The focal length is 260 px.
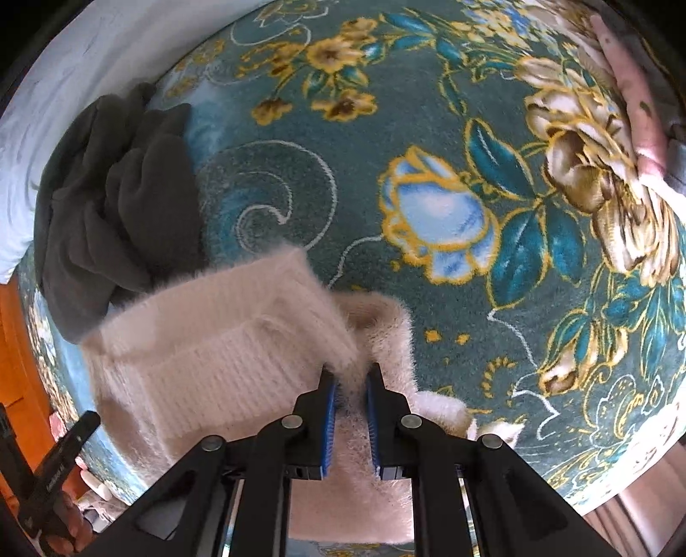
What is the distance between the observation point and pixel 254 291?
5.61 inches

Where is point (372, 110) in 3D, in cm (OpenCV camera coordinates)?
(1.7, -11.8, 13.5)

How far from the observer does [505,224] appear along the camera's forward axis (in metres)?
0.134

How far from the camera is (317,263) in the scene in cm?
15.9

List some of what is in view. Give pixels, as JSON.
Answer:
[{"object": "pale floral sheet", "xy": [86, 56]}]

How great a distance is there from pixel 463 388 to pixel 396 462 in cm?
11.3

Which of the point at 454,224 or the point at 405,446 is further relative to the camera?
the point at 454,224

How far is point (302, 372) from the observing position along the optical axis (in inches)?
4.85

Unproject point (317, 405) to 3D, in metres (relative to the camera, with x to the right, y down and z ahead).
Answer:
(-0.010, 0.040, 0.089)

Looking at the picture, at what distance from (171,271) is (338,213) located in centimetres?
12.9

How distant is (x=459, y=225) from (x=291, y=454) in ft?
0.465

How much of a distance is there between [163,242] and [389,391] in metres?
0.176

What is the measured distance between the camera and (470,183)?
0.439 ft

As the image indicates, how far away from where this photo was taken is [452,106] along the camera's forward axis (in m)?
0.125

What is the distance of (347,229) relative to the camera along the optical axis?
0.152 meters

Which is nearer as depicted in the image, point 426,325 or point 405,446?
point 405,446

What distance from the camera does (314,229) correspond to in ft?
0.509
